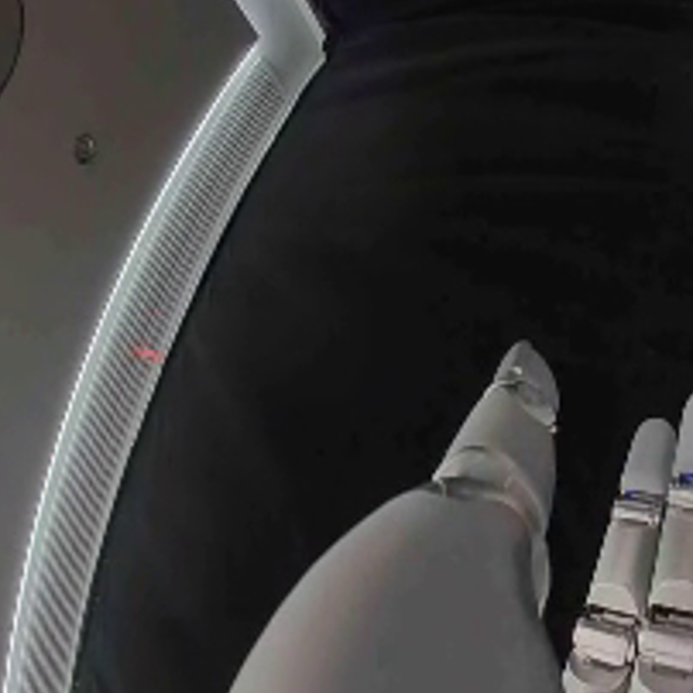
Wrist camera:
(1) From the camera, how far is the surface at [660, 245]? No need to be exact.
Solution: The camera's distance to the surface at [660, 245] comes out to 633 millimetres.
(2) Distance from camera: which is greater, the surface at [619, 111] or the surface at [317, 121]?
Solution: From the camera's viewpoint, the farther of the surface at [619, 111] and the surface at [317, 121] is the surface at [317, 121].
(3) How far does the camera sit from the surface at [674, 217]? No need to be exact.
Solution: The surface at [674, 217] has a depth from the camera of 638 millimetres.
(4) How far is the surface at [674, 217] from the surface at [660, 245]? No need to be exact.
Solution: Measured in 3D, the distance from the surface at [674, 217] to the surface at [660, 245] is 53 millimetres.
